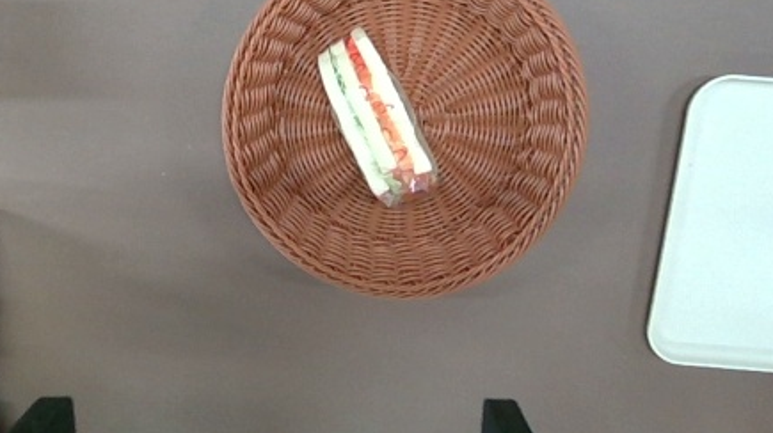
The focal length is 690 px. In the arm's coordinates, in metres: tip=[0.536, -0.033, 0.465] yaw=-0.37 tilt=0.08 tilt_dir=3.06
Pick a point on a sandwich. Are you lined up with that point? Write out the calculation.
Sandwich: at (379, 114)
Going straight down, the gripper lands at: (358, 149)
Gap right in the image ≈ 0.019 m
Gap up in the image ≈ 0.039 m
Image right, in the arm's axes = (cos(yaw), sin(yaw)) = (cos(-0.37), sin(-0.37)) = (0.932, -0.362)
Image up, in the arm's axes = (-sin(yaw), cos(yaw)) = (0.362, 0.932)
Move = gap right × image right + gap up × image up = 0.019 × (0.932, -0.362) + 0.039 × (0.362, 0.932) = (0.032, 0.029) m
New position = tip + move = (0.536, -0.033) + (0.032, 0.029) = (0.568, -0.004) m
Length of the move = √(0.032² + 0.029²) = 0.043 m
Lined up (within 0.02 m)? 0.043 ≥ 0.02, so no
